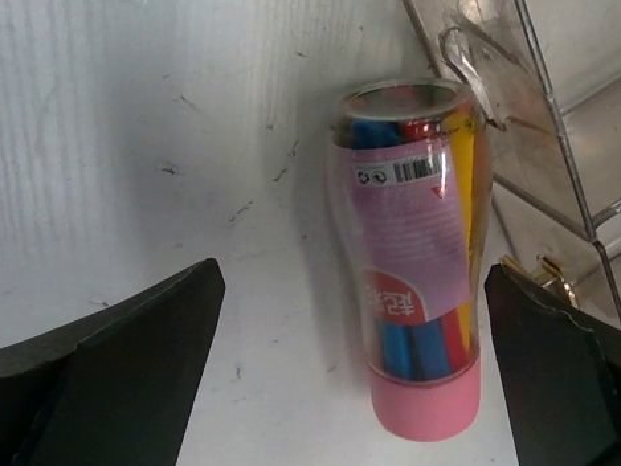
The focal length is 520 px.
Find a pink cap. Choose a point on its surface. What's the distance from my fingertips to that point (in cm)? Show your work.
Where the fingertips would meet: pixel (351, 274), depth ~ 14.9 cm
Pink cap: pixel (421, 413), depth ~ 16.9 cm
Forward = object depth - fingertip depth = 16.9 - 14.9 = 2.0 cm
Right of the fingertips ~ 2.2 cm
Down from the fingertips ~ 4.8 cm
Total distance = sqrt(forward**2 + right**2 + down**2) = sqrt(2.0**2 + 2.2**2 + 4.8**2) = 5.6 cm
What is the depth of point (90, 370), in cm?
8.2
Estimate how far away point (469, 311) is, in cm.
16.0
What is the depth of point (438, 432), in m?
0.17
